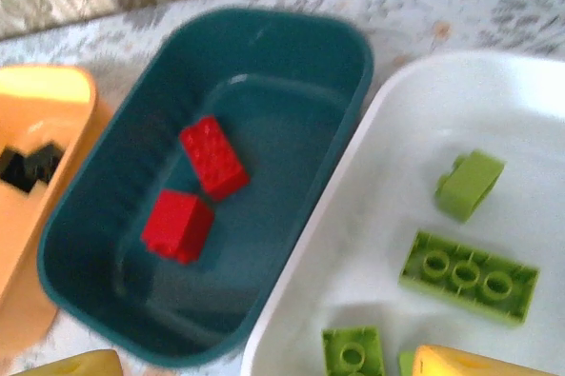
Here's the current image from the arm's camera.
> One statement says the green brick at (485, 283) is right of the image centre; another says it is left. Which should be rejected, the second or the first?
the second
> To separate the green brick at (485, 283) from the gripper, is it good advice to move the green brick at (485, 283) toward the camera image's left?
no
